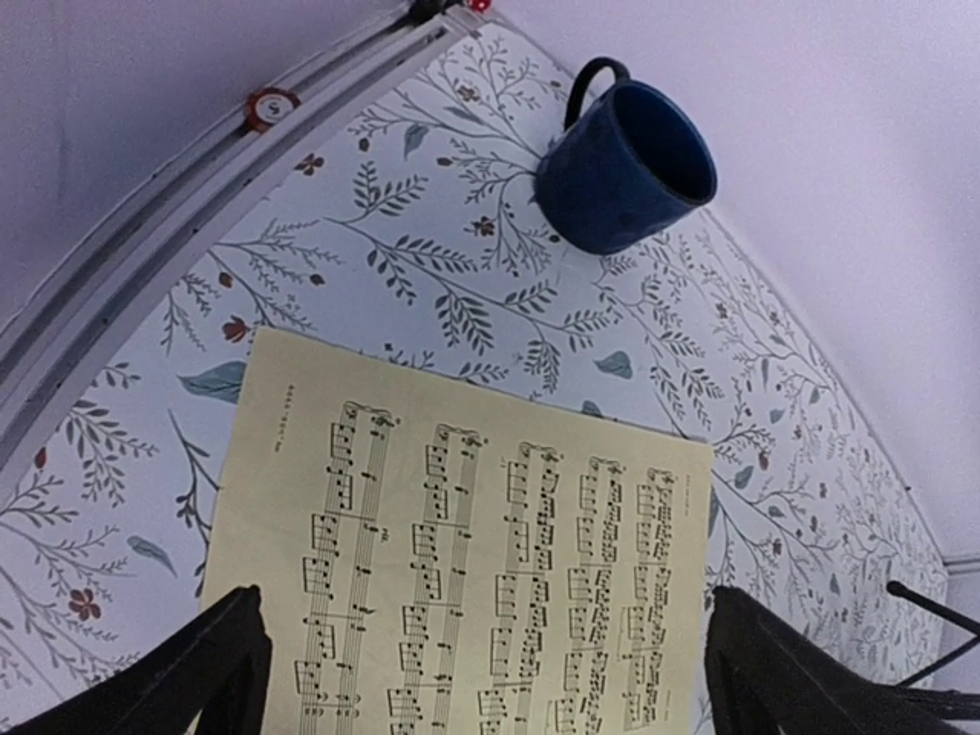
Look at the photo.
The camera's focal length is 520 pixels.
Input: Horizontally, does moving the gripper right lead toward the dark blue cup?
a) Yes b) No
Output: a)
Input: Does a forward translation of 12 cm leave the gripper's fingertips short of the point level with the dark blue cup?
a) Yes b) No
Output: a)
